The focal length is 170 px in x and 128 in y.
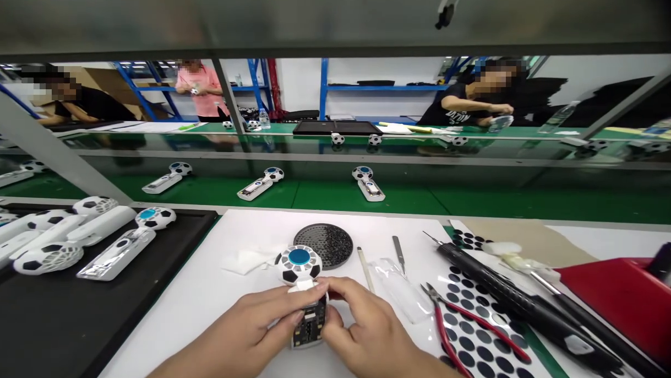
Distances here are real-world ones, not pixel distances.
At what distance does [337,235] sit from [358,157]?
0.50 meters

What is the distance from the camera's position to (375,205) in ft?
1.64

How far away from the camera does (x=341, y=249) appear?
13.11 inches

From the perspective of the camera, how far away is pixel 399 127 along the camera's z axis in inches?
45.30

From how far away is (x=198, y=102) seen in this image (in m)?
1.54

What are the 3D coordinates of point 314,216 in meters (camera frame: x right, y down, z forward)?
(-0.050, 0.085, 0.402)

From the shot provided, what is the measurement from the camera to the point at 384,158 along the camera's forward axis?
0.78 metres

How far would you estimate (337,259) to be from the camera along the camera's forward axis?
0.32 m

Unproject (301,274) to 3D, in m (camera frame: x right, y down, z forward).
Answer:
(-0.041, 0.139, 0.207)

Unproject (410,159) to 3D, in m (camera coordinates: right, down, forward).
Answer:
(0.310, -0.165, 0.772)

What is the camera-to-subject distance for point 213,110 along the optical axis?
1.69 m

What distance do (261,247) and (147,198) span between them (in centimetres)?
44.9

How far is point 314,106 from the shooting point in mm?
2645

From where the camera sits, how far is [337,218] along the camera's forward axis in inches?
15.93
